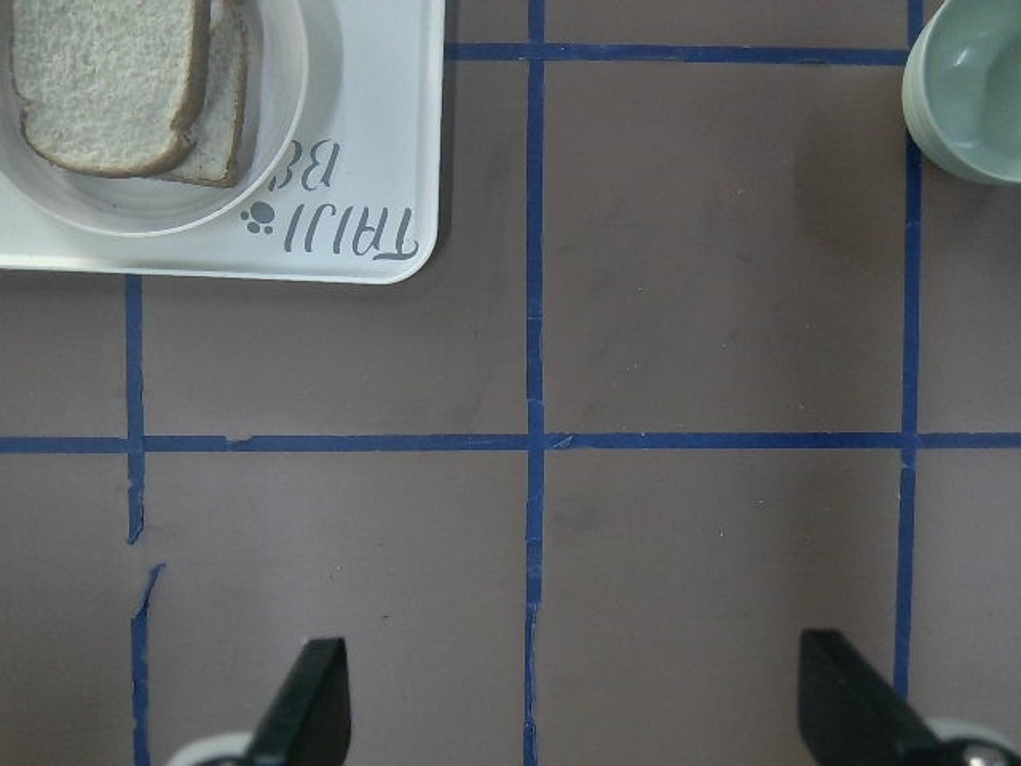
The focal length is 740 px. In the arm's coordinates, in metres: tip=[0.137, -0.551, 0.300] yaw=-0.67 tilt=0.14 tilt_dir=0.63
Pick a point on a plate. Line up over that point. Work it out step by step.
Plate: pixel (101, 206)
Where the gripper would land: (517, 485)
Error right in the image ≈ -0.249 m
Error up in the image ≈ 0.175 m
Image right, in the arm's axes = (cos(yaw), sin(yaw)) = (cos(-0.67), sin(-0.67)) = (0.784, -0.621)
Image up, in the arm's axes = (-sin(yaw), cos(yaw)) = (0.621, 0.784)
Move = error right · image right + error up · image up = -0.249 · (0.784, -0.621) + 0.175 · (0.621, 0.784) = (-0.087, 0.292) m
New position = tip + move = (0.137, -0.551) + (-0.087, 0.292) = (0.050, -0.259) m
Distance to move = √((-0.087)² + 0.292²) = 0.305 m
Lined up before the move (within 0.02 m)? 0.305 ≥ 0.02, so no
